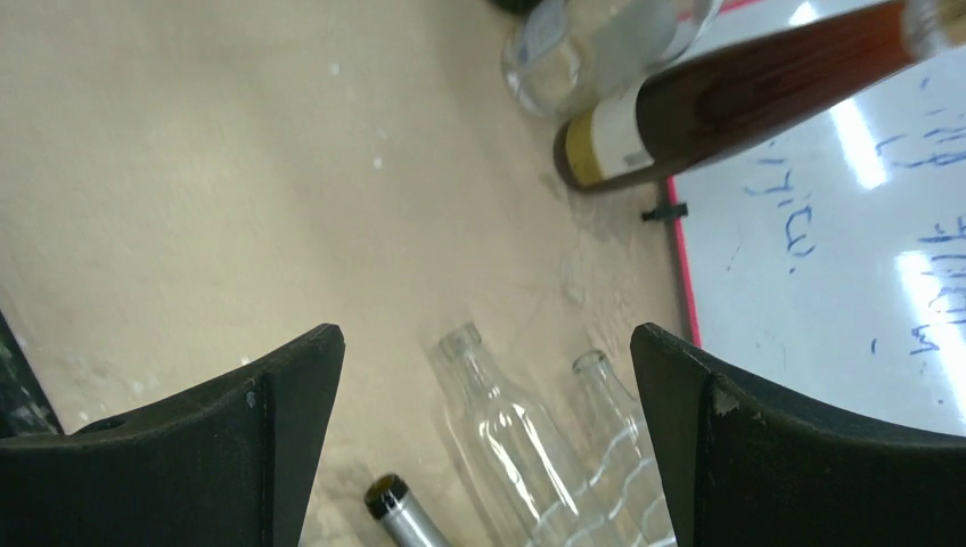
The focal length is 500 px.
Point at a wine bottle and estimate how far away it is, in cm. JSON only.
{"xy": [755, 86], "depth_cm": 28.0}
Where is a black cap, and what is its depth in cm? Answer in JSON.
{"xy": [384, 496], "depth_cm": 31.1}
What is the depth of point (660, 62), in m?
0.34
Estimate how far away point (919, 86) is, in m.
0.39
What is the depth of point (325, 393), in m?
0.13
